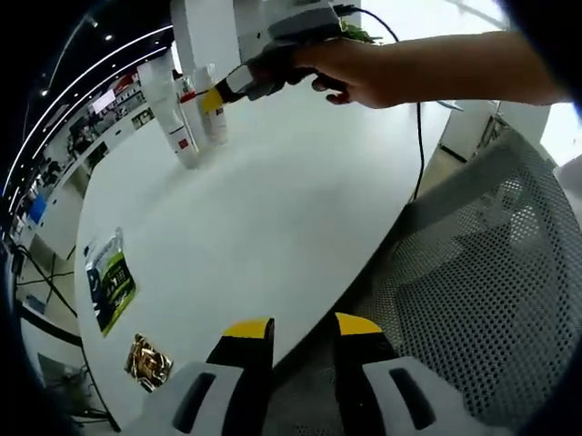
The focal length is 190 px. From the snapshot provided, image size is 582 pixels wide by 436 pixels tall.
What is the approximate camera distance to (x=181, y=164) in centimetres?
30.6

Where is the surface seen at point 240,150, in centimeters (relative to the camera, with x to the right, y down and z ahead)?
(-10.6, -14.2, 30.9)

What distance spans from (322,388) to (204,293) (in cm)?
14.0

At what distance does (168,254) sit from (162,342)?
0.348ft

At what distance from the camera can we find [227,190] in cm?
24.8

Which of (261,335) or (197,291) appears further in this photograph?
(197,291)

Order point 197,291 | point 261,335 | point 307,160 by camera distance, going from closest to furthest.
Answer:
point 261,335 → point 197,291 → point 307,160

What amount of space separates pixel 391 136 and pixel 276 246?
1.047 feet

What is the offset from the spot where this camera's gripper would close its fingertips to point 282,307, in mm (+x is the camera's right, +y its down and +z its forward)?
(-13, 17, 33)

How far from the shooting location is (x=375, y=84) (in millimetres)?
120

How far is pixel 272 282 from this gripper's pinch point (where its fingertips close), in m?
0.052

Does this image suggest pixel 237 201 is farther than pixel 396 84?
Yes

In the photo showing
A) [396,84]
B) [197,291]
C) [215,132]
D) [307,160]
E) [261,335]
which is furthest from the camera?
[307,160]

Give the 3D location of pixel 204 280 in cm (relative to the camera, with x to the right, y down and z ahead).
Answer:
(-9.8, 5.1, 17.4)

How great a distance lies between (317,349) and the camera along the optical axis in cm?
14.0

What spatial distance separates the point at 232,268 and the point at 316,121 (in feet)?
1.120

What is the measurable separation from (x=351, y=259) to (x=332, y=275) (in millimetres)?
26

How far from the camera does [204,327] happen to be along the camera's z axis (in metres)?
0.146

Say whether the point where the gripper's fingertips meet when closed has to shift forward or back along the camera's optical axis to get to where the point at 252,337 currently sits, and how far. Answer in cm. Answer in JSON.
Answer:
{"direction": "back", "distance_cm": 3.9}

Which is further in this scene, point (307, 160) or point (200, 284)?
point (307, 160)

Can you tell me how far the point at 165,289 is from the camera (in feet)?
0.550

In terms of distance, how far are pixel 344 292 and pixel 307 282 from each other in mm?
34

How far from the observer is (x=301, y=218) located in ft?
0.697

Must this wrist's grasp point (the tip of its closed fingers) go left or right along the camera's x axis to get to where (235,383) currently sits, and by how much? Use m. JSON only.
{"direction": "left", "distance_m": 0.021}

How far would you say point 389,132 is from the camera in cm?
33.5

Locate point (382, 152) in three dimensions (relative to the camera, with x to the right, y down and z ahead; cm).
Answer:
(14.0, -13.3, 28.7)

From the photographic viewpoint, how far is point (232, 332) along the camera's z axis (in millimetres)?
87
